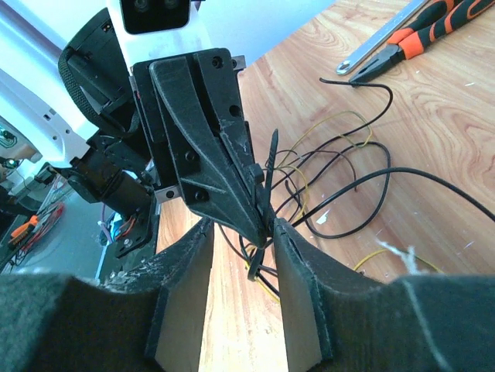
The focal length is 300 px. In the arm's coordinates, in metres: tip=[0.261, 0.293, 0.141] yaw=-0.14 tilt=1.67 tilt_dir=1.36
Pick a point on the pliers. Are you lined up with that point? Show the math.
Pliers: at (444, 15)
Spot straight below the gripper: (252, 243)
Offset right in the image ~ 0.216 m
Offset up in the image ~ 0.297 m
Image right, in the arm's axes = (cos(yaw), sin(yaw)) = (cos(-0.14), sin(-0.14)) = (0.990, -0.140)
Image up, in the arm's axes = (-sin(yaw), cos(yaw)) = (0.140, 0.990)
Move = offset right * image right + offset up * image up = 0.216 * (0.990, -0.140) + 0.297 * (0.140, 0.990) = (0.255, 0.264) m
New position = tip + move = (0.261, 0.293) + (0.255, 0.264) = (0.516, 0.557) m
Length of the move = sqrt(0.255**2 + 0.264**2) = 0.367 m
Lined up (within 0.02 m)? 0.367 >= 0.02, so no
